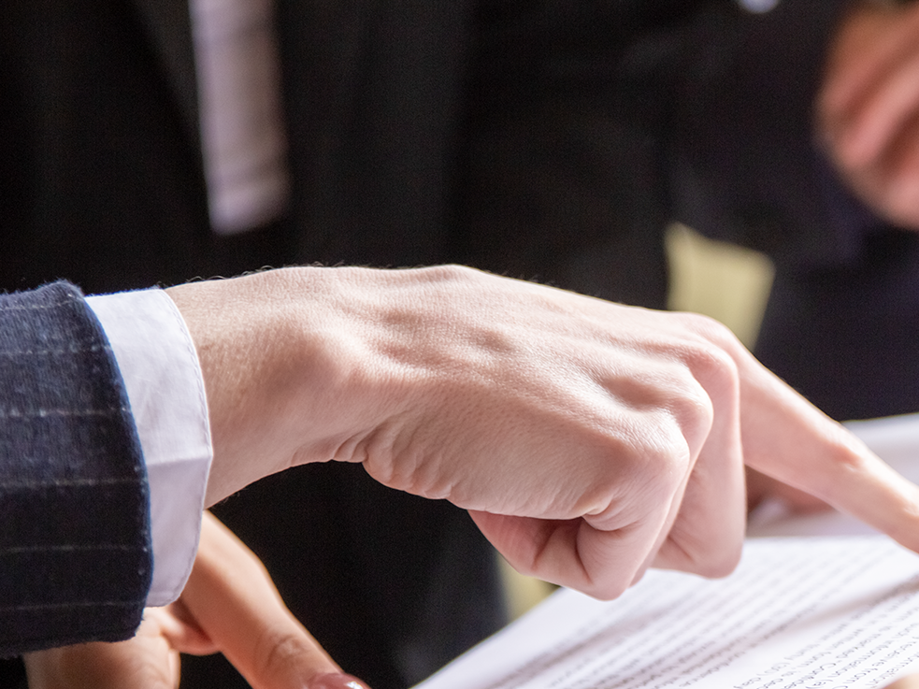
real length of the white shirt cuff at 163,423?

74 mm

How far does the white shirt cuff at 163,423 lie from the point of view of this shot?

447 mm

